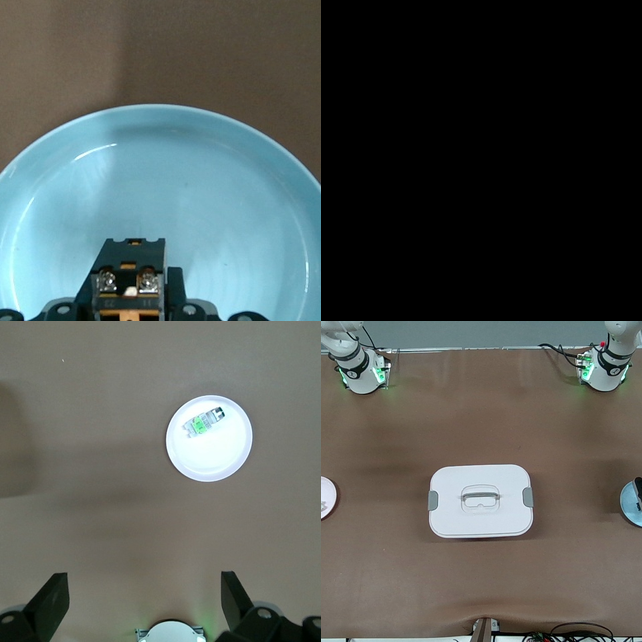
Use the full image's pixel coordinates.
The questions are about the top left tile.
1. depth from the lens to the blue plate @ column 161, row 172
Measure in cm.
Depth: 15.3 centimeters.
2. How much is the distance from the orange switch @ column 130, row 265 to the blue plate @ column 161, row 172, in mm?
Somewhere around 49 millimeters.
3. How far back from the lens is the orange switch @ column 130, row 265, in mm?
Roughly 121 millimeters from the viewpoint.
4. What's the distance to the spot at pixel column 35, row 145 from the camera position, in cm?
The camera is 14.0 centimeters from the spot at pixel column 35, row 145.
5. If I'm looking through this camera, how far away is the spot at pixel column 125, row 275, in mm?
Maybe 115 millimeters.
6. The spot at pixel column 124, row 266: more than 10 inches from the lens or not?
Nope
